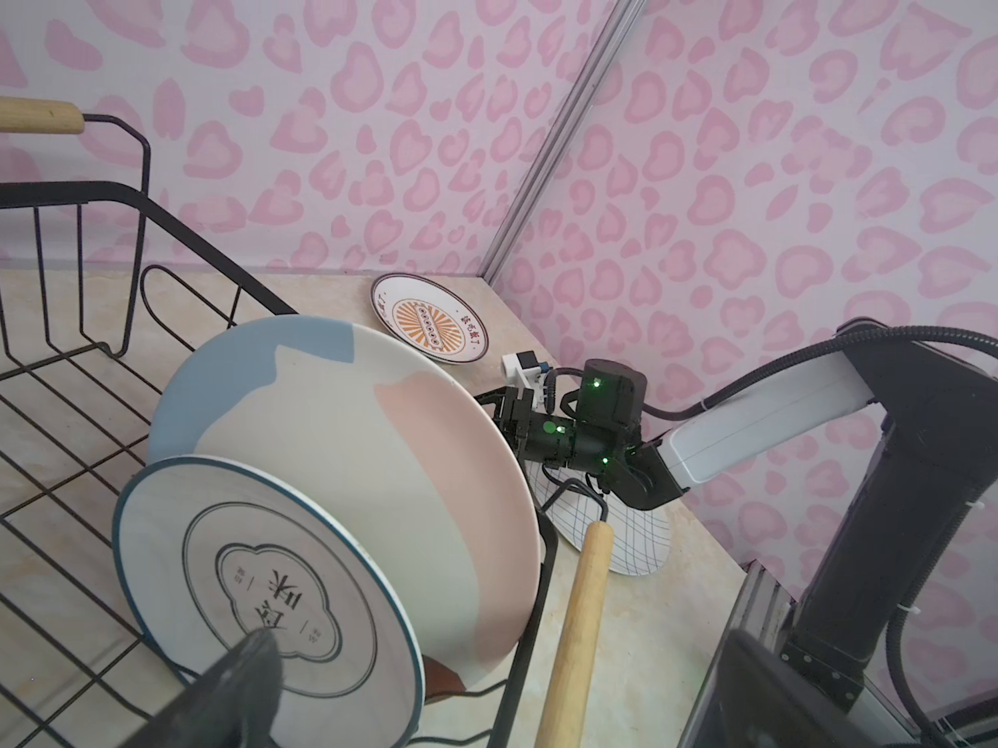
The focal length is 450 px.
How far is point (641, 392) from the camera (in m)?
0.493
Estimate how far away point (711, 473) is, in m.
0.434
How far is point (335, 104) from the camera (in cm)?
55.6
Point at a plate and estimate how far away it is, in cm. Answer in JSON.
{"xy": [233, 556], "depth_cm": 24.0}
